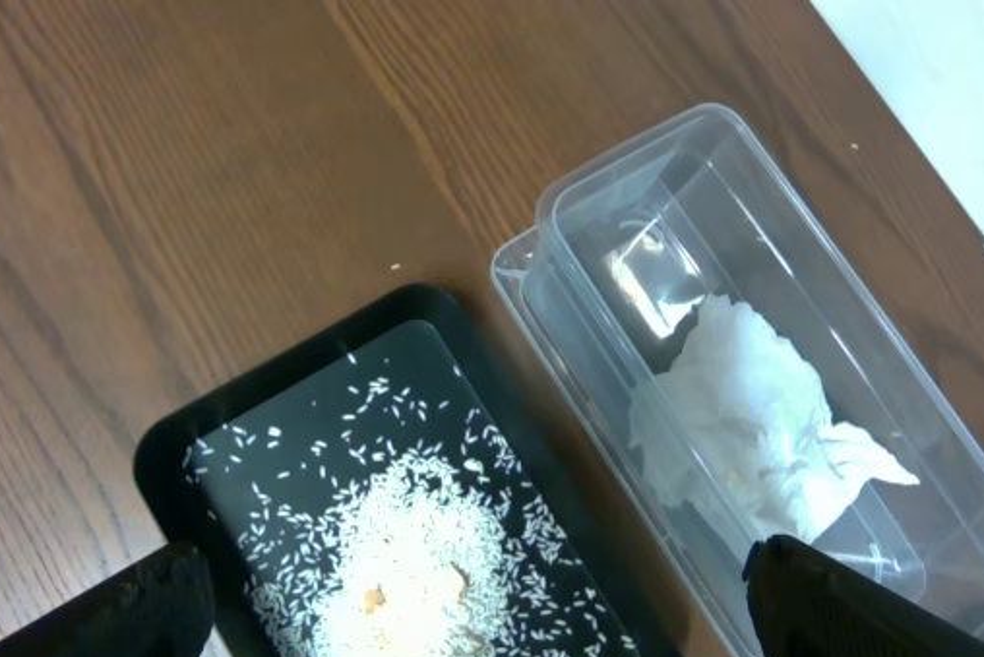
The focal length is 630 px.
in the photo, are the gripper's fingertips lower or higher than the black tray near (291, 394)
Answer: In the photo, the gripper's fingertips appear lower than the black tray near (291, 394).
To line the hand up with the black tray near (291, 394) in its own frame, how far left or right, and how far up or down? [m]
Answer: To line the gripper up with the black tray near (291, 394) in its own frame, it should move 0.108 m left and 0.114 m down.
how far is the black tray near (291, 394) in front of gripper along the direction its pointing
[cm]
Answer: In the pointing direction, the distance still to close between the jaws and the black tray near (291, 394) is 24.9 cm.
